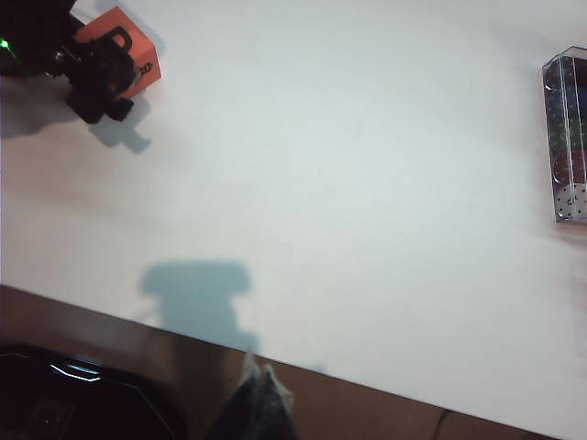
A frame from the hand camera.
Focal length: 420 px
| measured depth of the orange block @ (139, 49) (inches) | 14.5 |
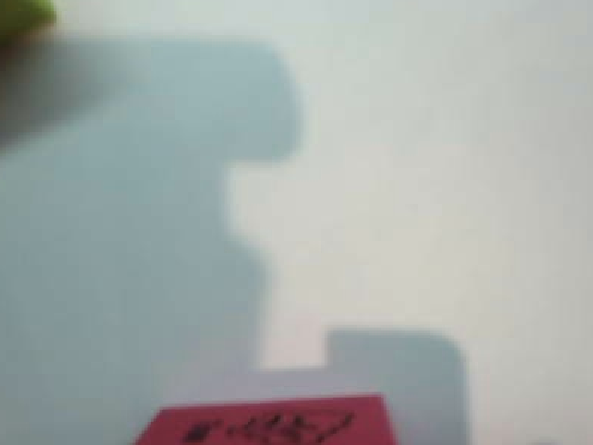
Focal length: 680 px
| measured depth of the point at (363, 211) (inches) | 6.2 |
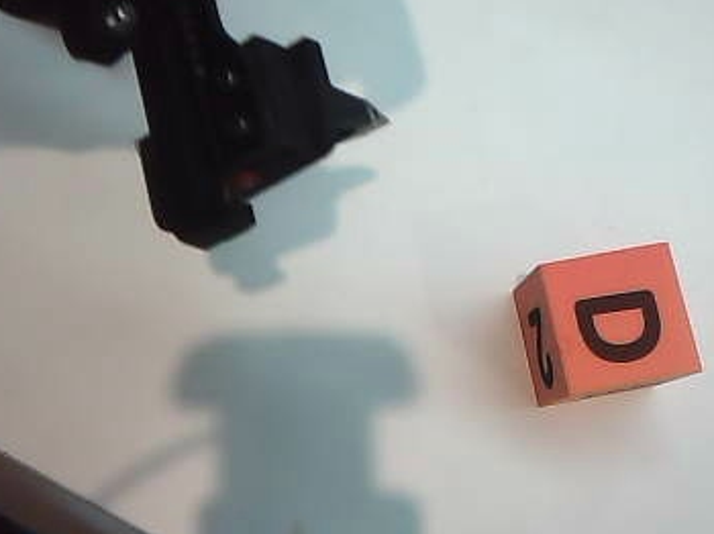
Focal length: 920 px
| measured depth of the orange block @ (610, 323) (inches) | 13.4 |
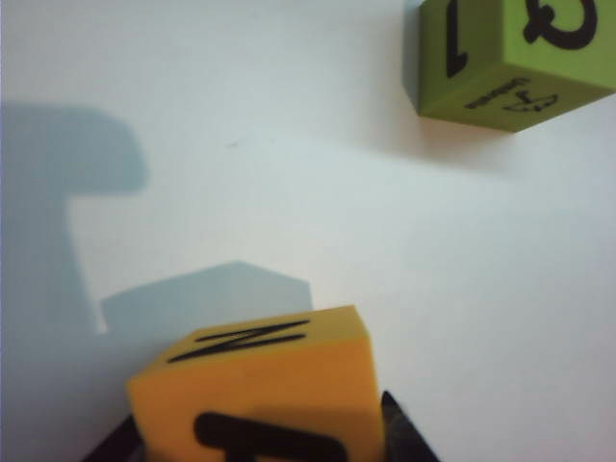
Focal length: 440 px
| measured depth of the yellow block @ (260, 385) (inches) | 3.4 |
